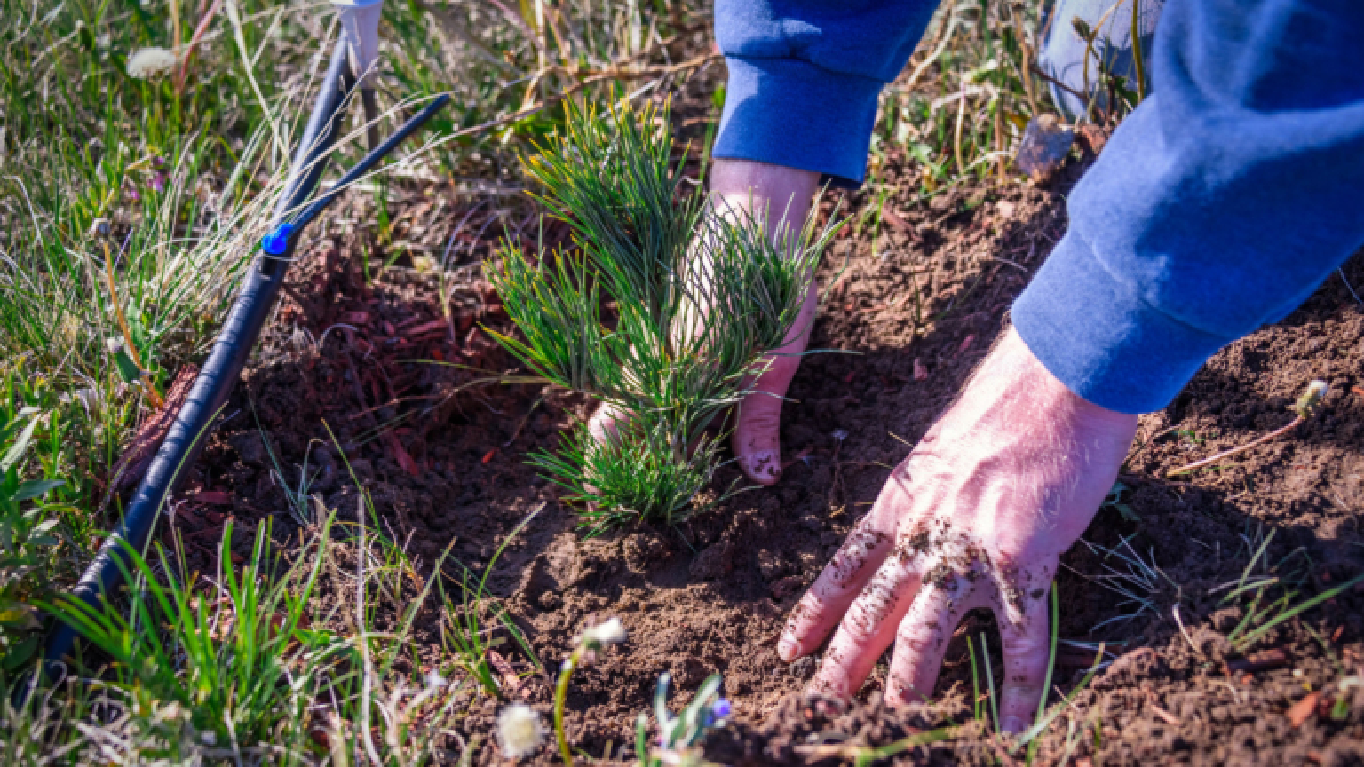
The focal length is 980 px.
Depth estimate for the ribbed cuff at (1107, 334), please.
approximately 452 mm

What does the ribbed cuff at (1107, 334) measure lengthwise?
approximately 86 mm

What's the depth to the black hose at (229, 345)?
approximately 568 mm

